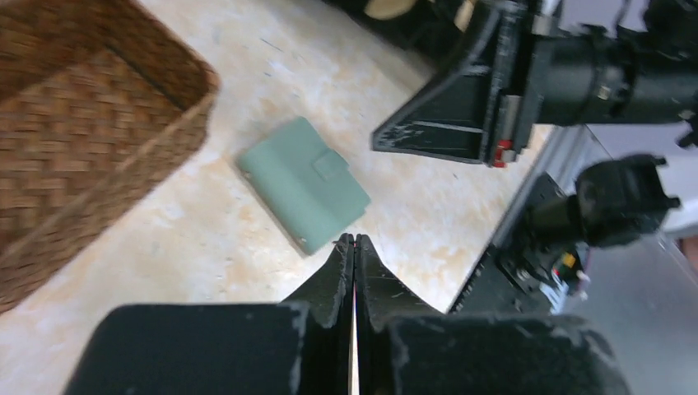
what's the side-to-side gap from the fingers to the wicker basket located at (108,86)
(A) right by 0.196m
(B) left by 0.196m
B

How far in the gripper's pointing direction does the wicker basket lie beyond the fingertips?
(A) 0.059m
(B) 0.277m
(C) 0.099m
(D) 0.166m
D

